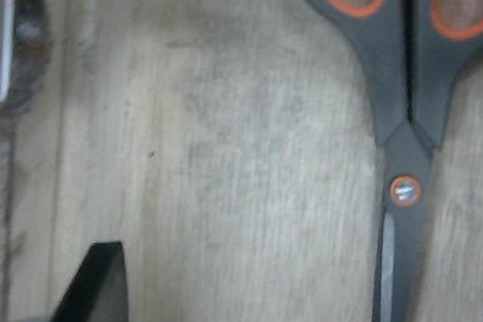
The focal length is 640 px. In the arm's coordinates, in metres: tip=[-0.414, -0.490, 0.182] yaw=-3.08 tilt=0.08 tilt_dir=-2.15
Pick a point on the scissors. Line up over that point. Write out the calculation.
Scissors: pixel (428, 18)
Going straight down, the gripper lands at: (288, 172)
Error right in the picture: about 0.046 m
Error up in the picture: about 0.054 m
Picture right, in the arm's axes = (cos(yaw), sin(yaw)) = (cos(-3.08), sin(-3.08)) = (-0.998, -0.062)
Picture up, in the arm's axes = (-sin(yaw), cos(yaw)) = (0.062, -0.998)
Move = error right * picture right + error up * picture up = 0.046 * (-0.998, -0.062) + 0.054 * (0.062, -0.998) = (-0.043, -0.057) m
Goal = tip + move = (-0.414, -0.490) + (-0.043, -0.057) = (-0.457, -0.547) m
Length of the move = sqrt((-0.043)^2 + (-0.057)^2) = 0.071 m
Lined up already (within 0.02 m)? 0.071 >= 0.02, so no
